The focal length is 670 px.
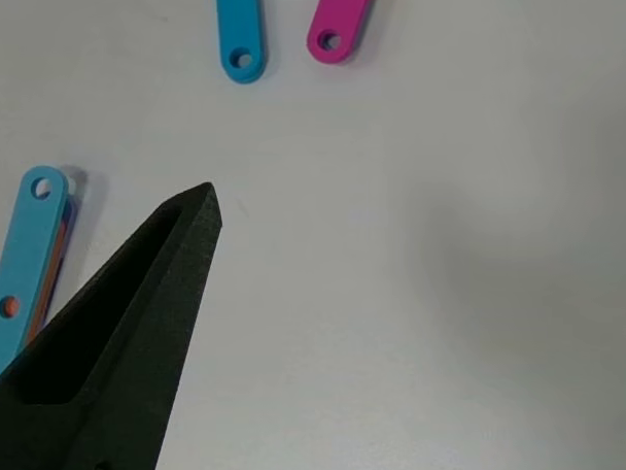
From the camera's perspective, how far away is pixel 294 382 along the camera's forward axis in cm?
26.6

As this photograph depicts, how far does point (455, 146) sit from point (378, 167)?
0.03m

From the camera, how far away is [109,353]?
0.300ft

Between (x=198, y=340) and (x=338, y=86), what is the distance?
119mm

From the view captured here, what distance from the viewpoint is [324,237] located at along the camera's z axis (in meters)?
0.27

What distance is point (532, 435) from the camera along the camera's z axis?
238mm

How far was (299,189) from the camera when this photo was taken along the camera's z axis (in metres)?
0.28

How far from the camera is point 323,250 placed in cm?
27.3

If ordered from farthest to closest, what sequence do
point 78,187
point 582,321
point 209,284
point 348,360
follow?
point 78,187
point 209,284
point 348,360
point 582,321

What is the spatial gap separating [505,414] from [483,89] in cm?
12.9

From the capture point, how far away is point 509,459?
23.8 cm

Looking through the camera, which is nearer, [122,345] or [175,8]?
[122,345]

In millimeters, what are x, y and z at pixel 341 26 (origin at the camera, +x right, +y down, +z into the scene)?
(12, -86, 276)

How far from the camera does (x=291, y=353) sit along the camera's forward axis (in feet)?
0.88

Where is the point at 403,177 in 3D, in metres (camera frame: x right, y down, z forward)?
(0.037, -0.023, 0.270)

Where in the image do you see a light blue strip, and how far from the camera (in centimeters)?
(13, 291), 29.3 centimeters

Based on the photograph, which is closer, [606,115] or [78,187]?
[606,115]

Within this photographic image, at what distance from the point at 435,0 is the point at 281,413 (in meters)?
0.18
